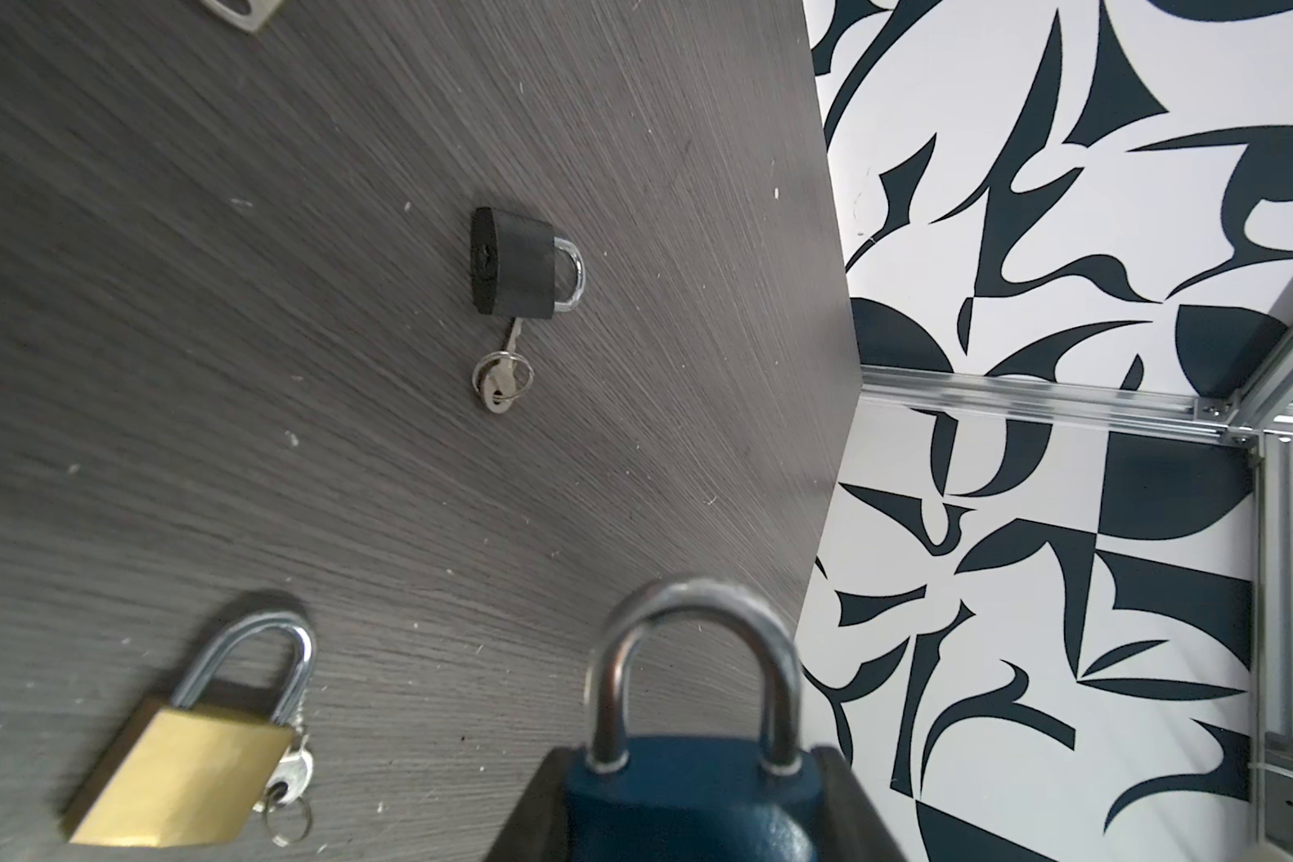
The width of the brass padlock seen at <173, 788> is 36 mm.
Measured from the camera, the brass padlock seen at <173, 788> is 128 mm away.
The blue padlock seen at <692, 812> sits 76 mm from the camera.
